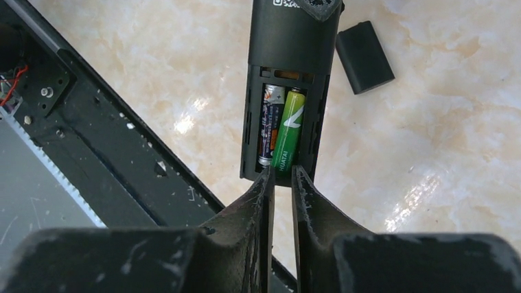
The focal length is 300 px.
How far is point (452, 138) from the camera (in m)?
0.27
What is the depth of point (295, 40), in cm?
12.9
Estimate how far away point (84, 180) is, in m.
0.36
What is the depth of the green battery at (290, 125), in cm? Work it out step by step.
Physical size: about 4.0 cm
Endpoints: (280, 171), (299, 91)
Size in pixels = sqrt((299 - 280)^2 + (171 - 91)^2) = 82 px
Depth = focal length * physical size / size in pixels = 300 * 4.0 / 82 = 14.6 cm
